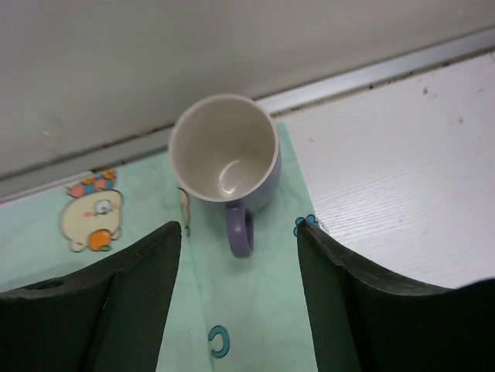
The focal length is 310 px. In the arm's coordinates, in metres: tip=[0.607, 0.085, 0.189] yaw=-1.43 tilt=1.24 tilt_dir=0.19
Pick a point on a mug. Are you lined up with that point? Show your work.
Mug: pixel (213, 129)
Where the gripper would land if lowered straight down: (268, 263)
Gap right in the picture ≈ -0.031 m
Gap up in the picture ≈ 0.094 m
Picture right, in the arm's axes = (cos(yaw), sin(yaw)) = (cos(-1.43), sin(-1.43)) = (0.140, -0.990)
Picture up, in the arm's axes = (-sin(yaw), cos(yaw)) = (0.990, 0.140)
Move = gap right × picture right + gap up × picture up = -0.031 × (0.140, -0.990) + 0.094 × (0.990, 0.140) = (0.089, 0.044) m
New position = tip + move = (0.607, 0.085) + (0.089, 0.044) = (0.696, 0.129) m
Distance to move = √(0.089² + 0.044²) = 0.099 m
Lined up (within 0.02 m)? 0.099 ≥ 0.02, so no
